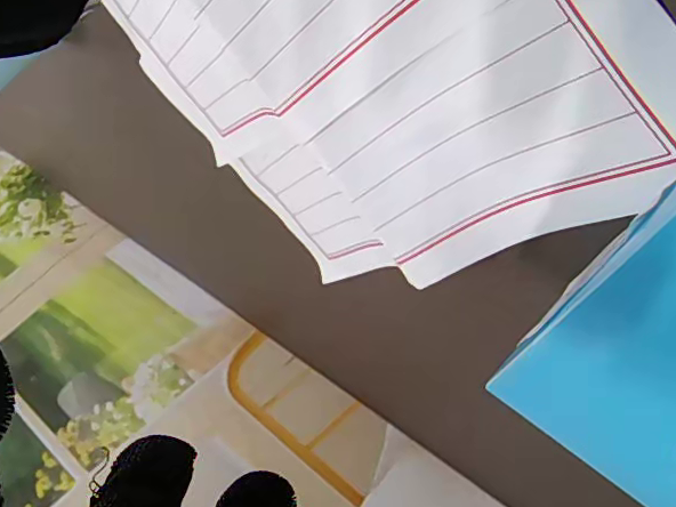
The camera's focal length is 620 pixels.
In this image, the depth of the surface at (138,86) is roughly 0.41 metres.
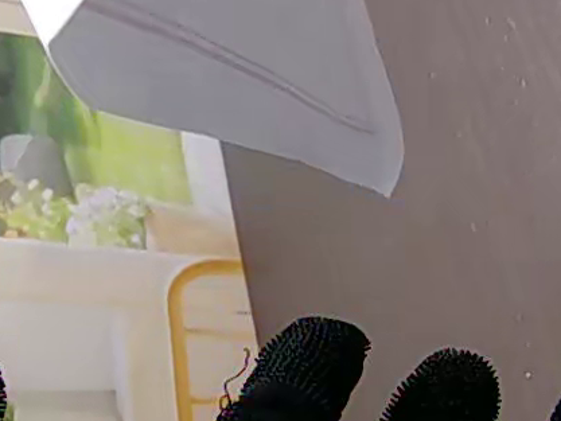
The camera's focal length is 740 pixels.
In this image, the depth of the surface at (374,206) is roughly 0.39 metres.
